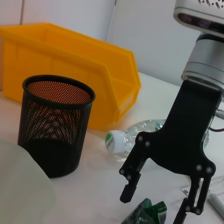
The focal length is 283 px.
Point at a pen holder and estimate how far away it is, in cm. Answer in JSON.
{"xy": [53, 125], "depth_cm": 32.0}
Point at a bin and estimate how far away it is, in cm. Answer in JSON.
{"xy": [70, 61], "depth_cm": 42.9}
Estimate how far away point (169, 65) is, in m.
0.857
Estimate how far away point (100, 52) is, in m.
0.543
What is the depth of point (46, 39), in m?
0.560
